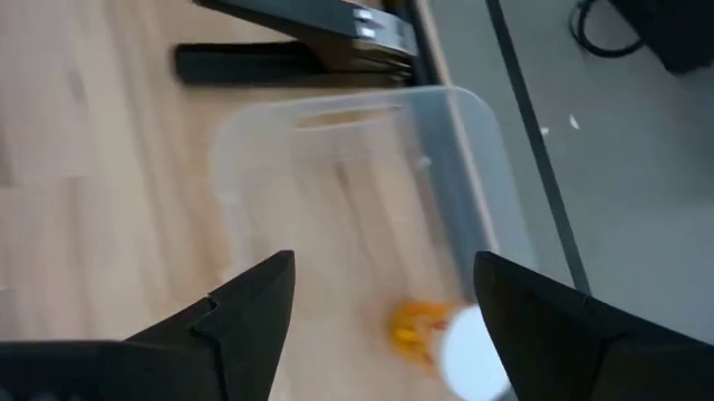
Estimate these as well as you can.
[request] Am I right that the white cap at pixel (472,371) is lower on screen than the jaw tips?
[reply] Yes
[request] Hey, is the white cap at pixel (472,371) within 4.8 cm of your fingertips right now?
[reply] No
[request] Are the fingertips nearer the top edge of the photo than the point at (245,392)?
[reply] Yes
